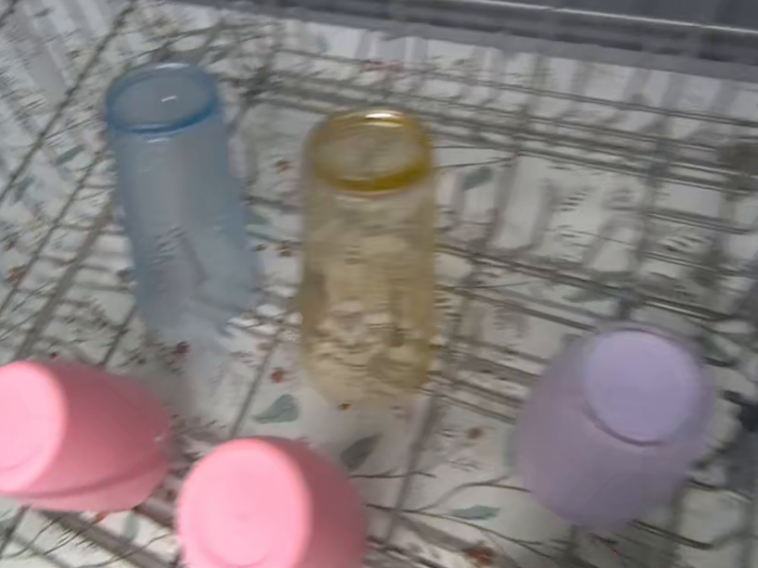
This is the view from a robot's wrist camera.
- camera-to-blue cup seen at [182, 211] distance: 353 millimetres.
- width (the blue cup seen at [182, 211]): 69 millimetres.
